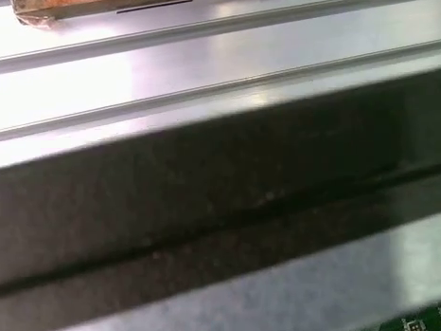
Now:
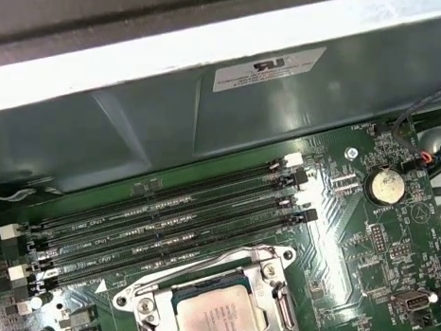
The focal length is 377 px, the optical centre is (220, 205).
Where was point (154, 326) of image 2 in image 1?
out of view
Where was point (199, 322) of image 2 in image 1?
out of view
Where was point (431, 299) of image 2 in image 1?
out of view
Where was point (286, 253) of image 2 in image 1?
out of view
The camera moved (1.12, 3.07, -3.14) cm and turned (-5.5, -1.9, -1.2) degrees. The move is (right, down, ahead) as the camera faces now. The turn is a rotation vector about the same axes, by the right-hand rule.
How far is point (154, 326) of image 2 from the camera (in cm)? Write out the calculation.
Match in image 1: out of view, so can't triangulate
Depth ≈ 19.8 cm
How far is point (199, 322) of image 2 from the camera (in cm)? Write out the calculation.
Match in image 1: out of view, so can't triangulate
Depth ≈ 19.7 cm
